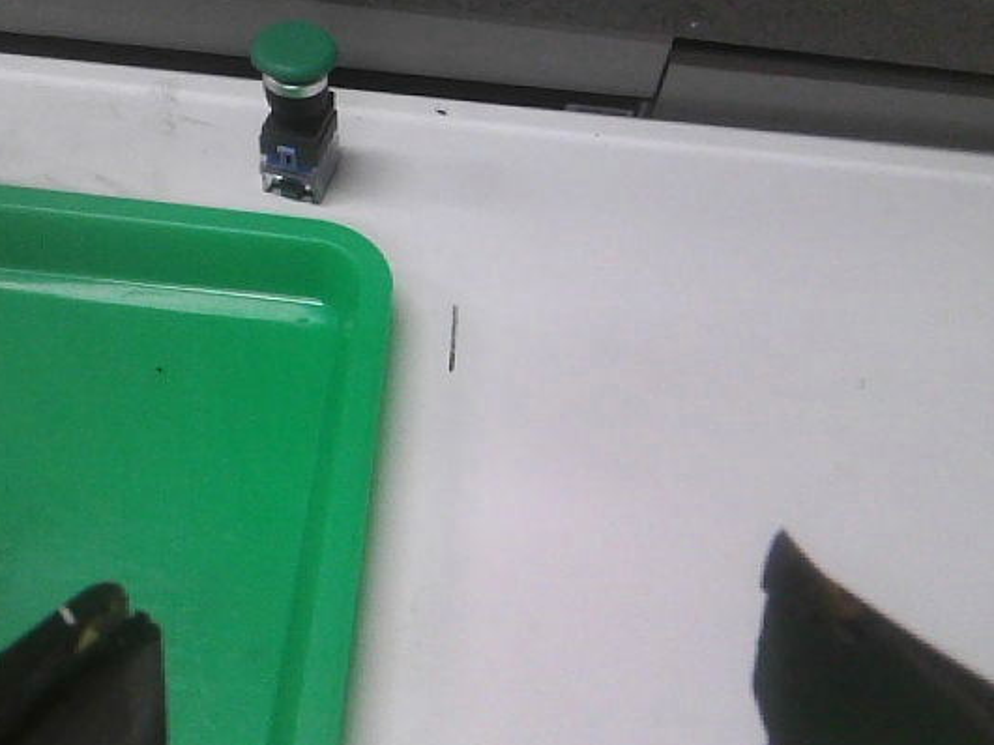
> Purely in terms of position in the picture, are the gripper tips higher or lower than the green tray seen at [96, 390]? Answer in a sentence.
In the picture, the gripper tips appear lower than the green tray seen at [96, 390].
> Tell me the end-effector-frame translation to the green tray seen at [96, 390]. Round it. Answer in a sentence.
The hand-frame displacement from the fingertips to the green tray seen at [96, 390] is 14 cm left, 6 cm down and 26 cm forward.
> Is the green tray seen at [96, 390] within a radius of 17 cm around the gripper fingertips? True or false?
false
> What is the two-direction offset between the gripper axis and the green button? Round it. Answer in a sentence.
7 cm left and 7 cm up should do it.
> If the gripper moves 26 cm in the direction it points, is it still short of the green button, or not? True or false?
true
